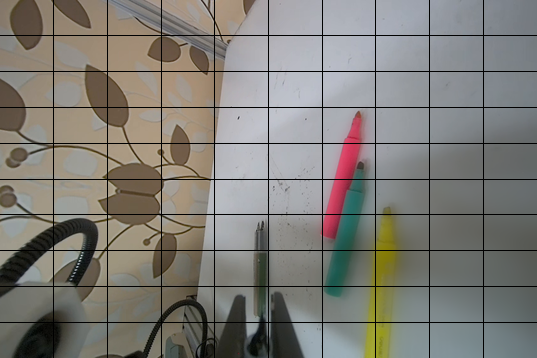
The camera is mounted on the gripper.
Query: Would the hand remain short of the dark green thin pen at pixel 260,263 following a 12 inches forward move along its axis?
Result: no
